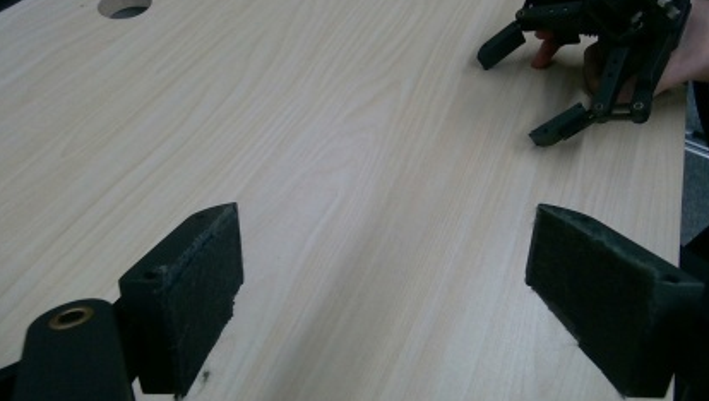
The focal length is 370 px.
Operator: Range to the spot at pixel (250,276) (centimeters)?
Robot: 22.8 cm from the camera.
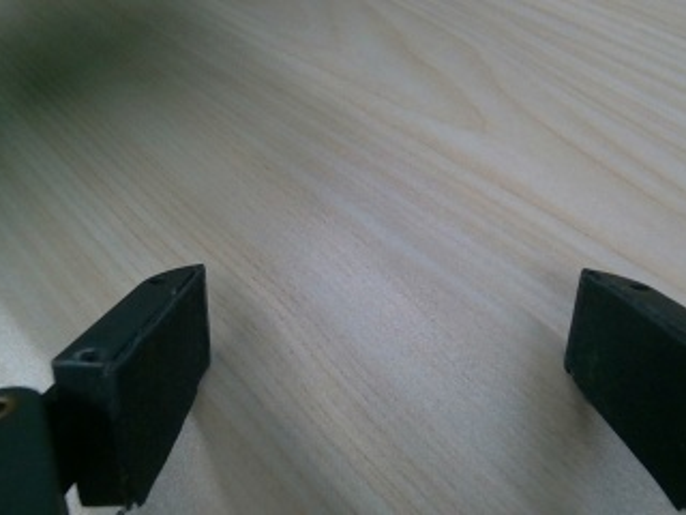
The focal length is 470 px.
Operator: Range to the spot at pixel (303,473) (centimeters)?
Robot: 9.1 cm from the camera.
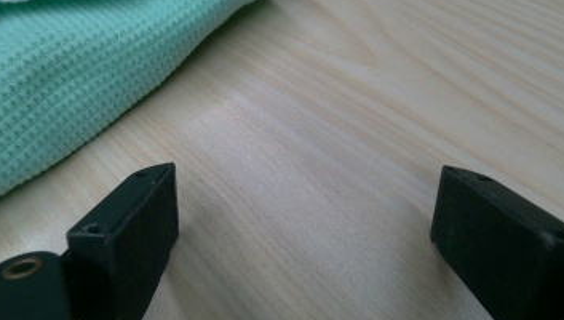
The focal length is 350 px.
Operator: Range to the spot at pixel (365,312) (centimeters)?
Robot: 9.5 cm from the camera.
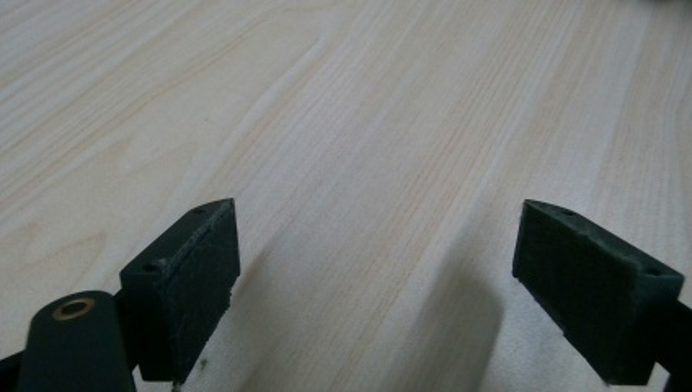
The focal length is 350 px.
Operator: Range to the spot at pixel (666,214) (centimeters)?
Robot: 12.0 cm from the camera.
